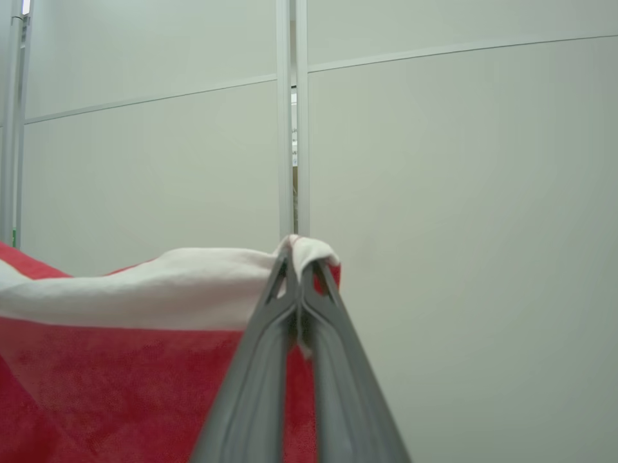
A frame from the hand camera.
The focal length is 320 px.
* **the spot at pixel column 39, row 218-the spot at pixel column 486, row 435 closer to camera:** the spot at pixel column 486, row 435
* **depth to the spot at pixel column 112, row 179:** 92.8 cm
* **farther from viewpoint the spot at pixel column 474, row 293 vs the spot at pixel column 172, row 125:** the spot at pixel column 172, row 125
